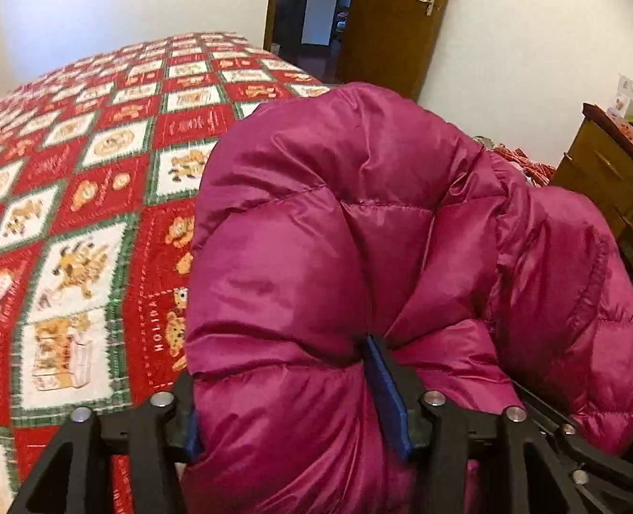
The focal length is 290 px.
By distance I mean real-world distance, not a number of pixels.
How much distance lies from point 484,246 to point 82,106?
22.32 inches

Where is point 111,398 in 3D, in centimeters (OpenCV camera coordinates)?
(-10.4, 7.3, 11.0)

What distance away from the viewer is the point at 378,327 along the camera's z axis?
113mm

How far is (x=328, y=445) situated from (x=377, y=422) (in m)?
0.018

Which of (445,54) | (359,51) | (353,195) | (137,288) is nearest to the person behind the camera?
(353,195)

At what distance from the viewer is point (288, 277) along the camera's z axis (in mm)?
91

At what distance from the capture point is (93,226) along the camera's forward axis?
0.179 meters

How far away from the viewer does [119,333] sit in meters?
0.134

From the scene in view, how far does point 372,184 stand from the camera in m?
0.111

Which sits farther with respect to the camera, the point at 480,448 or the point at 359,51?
the point at 359,51

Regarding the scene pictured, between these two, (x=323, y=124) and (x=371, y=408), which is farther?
(x=323, y=124)

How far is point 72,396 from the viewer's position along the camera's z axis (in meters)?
0.103

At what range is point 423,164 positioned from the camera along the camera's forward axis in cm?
11.5

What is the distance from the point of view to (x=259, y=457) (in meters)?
0.065

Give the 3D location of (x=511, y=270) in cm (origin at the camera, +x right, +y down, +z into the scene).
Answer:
(9.0, 0.5, 11.4)

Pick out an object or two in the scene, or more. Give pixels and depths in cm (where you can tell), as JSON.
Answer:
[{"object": "magenta puffer jacket", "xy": [341, 247], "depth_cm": 9.9}, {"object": "red patchwork bedspread", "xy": [56, 233], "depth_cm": 16.8}, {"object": "wooden dresser", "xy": [617, 181]}]

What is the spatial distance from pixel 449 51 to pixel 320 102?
6.505ft
